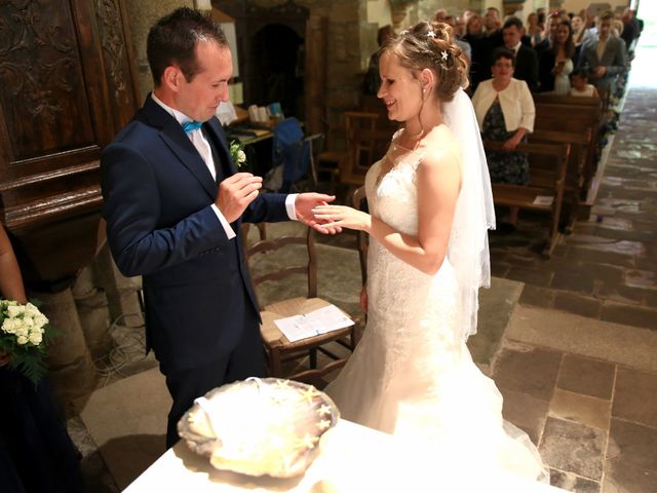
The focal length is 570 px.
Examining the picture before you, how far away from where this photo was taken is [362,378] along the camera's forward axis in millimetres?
2541

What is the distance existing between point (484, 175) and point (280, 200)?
97 cm

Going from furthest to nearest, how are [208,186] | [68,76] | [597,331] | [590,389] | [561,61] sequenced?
[561,61] → [597,331] → [590,389] → [68,76] → [208,186]

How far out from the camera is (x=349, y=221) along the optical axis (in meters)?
2.02

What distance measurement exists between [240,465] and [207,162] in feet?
3.27

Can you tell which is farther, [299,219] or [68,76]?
[68,76]

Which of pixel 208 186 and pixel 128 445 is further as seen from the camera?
pixel 128 445

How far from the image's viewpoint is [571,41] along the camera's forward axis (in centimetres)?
753

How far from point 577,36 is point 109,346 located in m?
11.3

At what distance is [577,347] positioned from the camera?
11.6 ft

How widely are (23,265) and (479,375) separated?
6.90 ft

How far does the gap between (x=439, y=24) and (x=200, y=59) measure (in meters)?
0.91

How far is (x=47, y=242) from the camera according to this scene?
8.40 ft

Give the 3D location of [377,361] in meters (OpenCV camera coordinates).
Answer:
(0.21, 0.50, 2.46)

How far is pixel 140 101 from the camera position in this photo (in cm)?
299

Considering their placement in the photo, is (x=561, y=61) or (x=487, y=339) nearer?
(x=487, y=339)

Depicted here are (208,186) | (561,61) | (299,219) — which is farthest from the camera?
(561,61)

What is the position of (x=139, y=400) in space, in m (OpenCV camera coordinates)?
(-1.03, 0.84, 3.09)

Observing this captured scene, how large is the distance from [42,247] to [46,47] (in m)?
0.86

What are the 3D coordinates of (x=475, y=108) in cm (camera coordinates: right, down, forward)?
(133, -125, 513)

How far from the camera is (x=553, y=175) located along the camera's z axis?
5461 mm

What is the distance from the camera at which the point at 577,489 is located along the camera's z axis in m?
2.47

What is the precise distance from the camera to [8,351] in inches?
75.4
